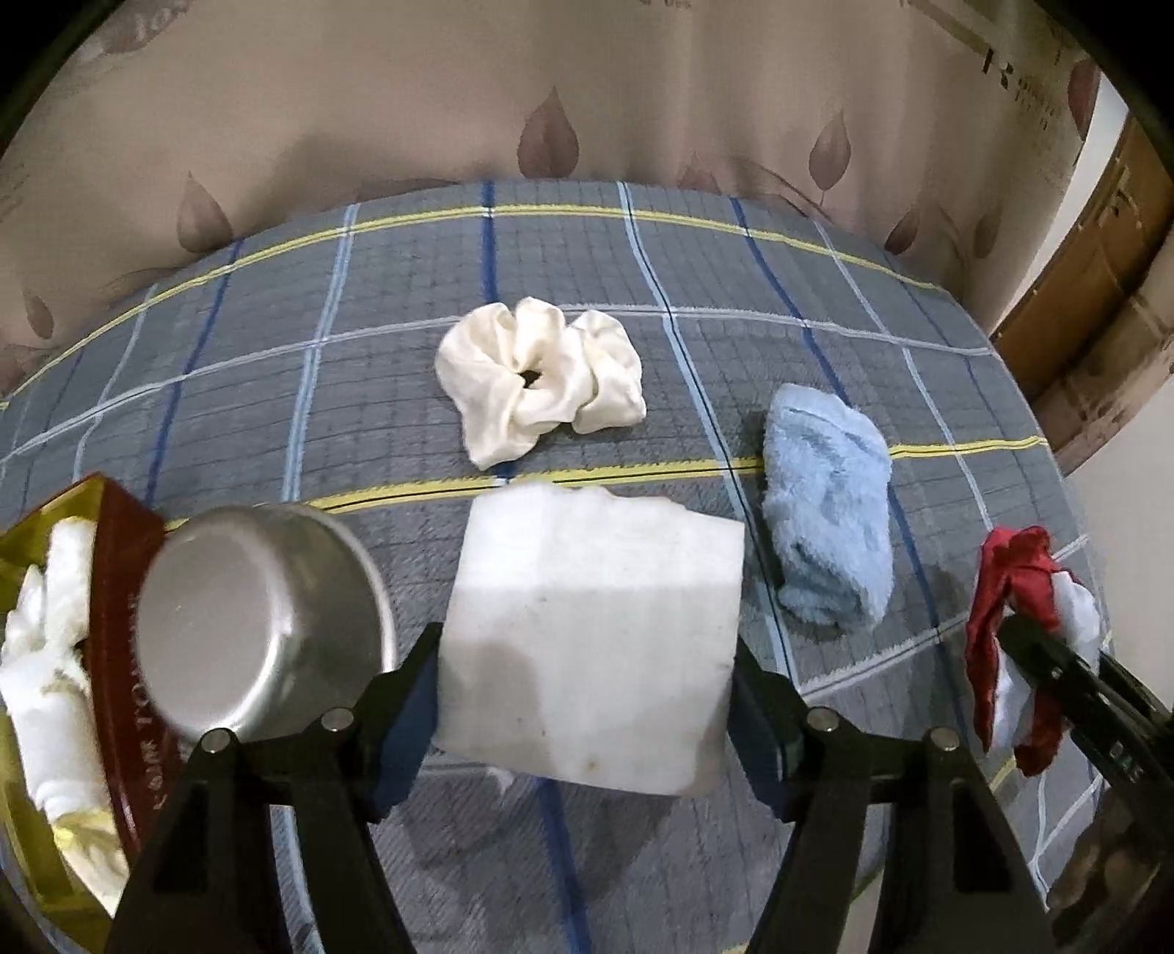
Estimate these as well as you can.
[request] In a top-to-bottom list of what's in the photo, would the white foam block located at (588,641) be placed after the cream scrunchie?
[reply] yes
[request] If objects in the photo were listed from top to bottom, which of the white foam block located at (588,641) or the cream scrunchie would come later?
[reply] the white foam block
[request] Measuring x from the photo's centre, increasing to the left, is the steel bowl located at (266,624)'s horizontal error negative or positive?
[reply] positive
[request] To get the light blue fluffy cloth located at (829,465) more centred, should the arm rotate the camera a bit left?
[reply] no
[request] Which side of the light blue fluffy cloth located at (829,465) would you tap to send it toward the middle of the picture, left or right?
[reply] right
